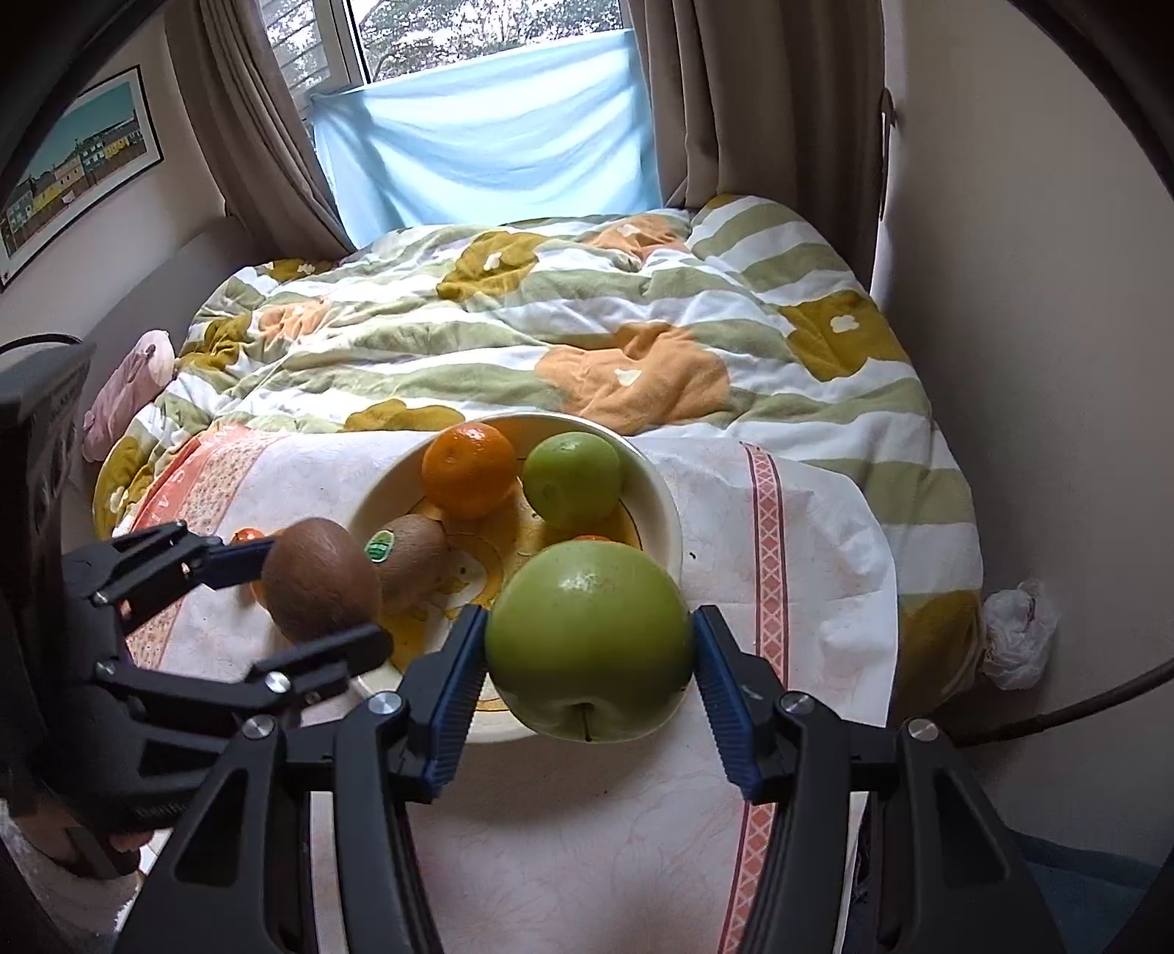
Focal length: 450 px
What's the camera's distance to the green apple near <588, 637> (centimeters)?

Estimated at 9.3 cm.

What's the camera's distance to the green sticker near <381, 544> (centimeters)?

Estimated at 22.2 cm.

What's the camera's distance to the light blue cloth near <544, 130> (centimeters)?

Estimated at 100.8 cm.

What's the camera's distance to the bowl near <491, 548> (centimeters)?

Estimated at 25.9 cm.

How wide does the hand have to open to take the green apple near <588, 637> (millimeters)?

It's about 49 mm across.

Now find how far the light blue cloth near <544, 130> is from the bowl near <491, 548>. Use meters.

Just about 1.367 m.

